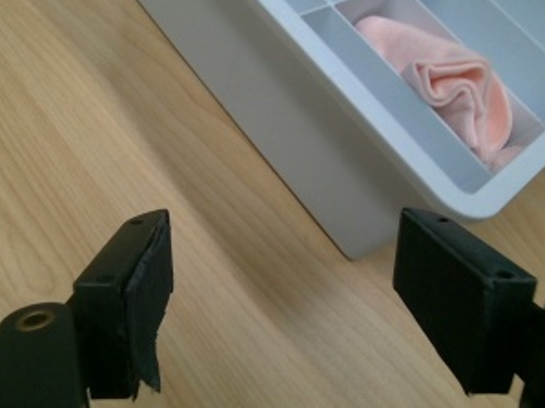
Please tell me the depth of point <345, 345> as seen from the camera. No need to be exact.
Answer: approximately 0.18 meters
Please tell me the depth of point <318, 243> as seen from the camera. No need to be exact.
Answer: approximately 0.20 meters
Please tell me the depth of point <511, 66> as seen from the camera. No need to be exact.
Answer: approximately 0.26 meters
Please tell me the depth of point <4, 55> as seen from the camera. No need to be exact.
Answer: approximately 0.19 meters
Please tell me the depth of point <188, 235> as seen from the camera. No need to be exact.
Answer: approximately 0.18 meters
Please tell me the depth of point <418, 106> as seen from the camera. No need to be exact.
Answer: approximately 0.19 meters
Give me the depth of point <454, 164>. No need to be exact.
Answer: approximately 0.19 meters
